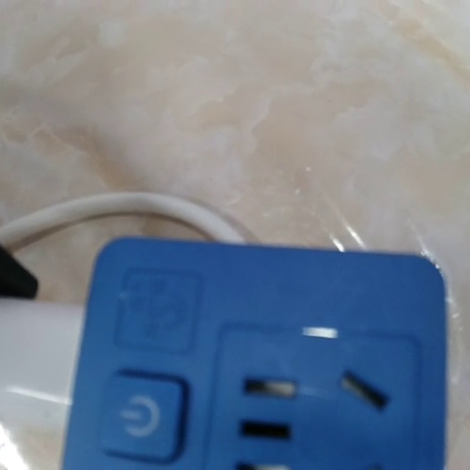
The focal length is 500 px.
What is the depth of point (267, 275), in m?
0.08
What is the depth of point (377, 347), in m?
0.07
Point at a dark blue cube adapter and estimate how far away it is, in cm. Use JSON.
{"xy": [231, 356], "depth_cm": 7.5}
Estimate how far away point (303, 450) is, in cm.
6.9
